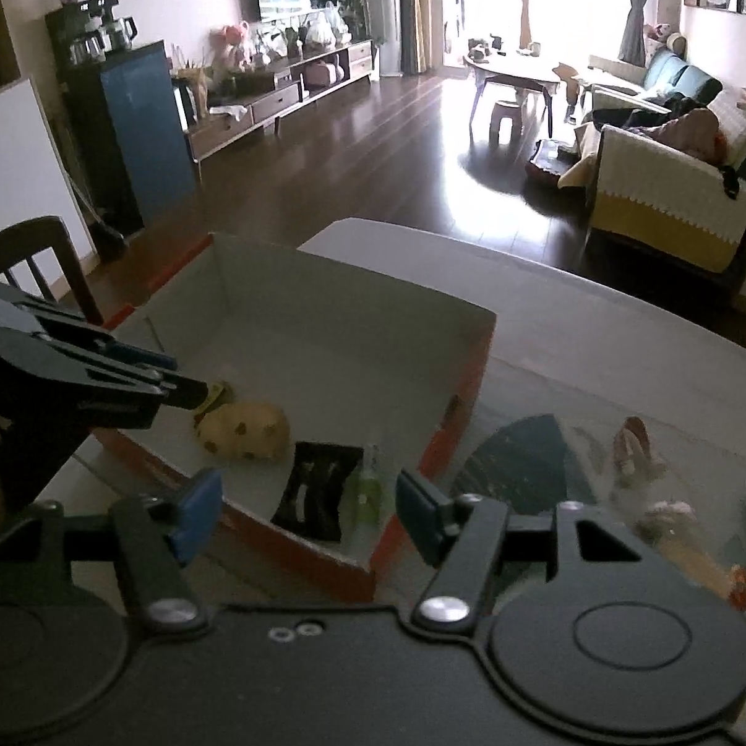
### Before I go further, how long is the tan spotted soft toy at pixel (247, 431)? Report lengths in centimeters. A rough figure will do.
It's about 8 centimeters long.

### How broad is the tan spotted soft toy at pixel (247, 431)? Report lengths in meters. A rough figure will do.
Just about 0.05 meters.

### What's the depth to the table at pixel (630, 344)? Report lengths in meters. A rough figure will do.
The table at pixel (630, 344) sits about 0.42 meters away.

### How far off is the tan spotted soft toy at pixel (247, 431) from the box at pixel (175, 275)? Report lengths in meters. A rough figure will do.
It comes to 0.16 meters.

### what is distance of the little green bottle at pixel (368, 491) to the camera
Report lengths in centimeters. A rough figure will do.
Approximately 33 centimeters.

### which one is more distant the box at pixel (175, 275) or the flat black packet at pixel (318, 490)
Looks like the box.

